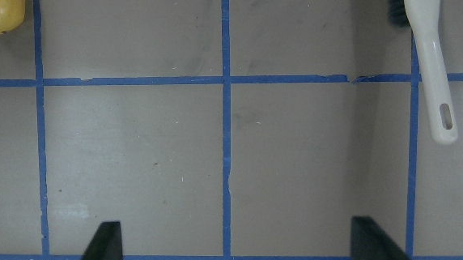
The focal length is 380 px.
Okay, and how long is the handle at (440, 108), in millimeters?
About 123 mm
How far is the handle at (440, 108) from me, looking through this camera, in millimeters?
About 402 mm
